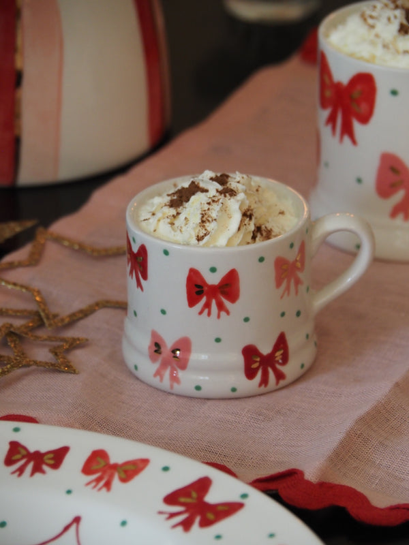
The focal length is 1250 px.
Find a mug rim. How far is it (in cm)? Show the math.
Position in the image: (203, 249)
Endpoints: (125, 216), (309, 216)
Apparent span = 309 − 125 = 184 px
Physical span ≈ 8.0 cm
Distance = focal length × physical span ÷ apparent span = 1250 × 8.0 ÷ 184 = 54.3 cm
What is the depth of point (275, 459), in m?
0.515
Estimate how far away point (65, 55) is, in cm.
66.2
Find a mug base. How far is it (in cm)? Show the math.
Position in the image: (216, 375)
Endpoints: (130, 370), (305, 372)
Apparent span = √((305 − 130)² + (372 − 370)²) = 175 px
Physical span ≈ 7.6 cm
Distance = focal length × physical span ÷ apparent span = 1250 × 7.6 ÷ 175 = 54.3 cm
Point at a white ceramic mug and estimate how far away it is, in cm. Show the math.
Position in the image: (229, 305)
Endpoints: (123, 344), (372, 252)
Apparent span = √((372 − 123)² + (344 − 252)²) = 265 px
Physical span ≈ 11.5 cm
Distance = focal length × physical span ÷ apparent span = 1250 × 11.5 ÷ 265 = 54.2 cm
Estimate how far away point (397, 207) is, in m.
0.635
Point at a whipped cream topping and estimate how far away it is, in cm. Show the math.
Position in the image: (217, 211)
Endpoints: (140, 214), (292, 210)
Apparent span = √((292 − 140)² + (214 − 210)²) = 152 px
Physical span ≈ 6.6 cm
Distance = focal length × physical span ÷ apparent span = 1250 × 6.6 ÷ 152 = 54.3 cm
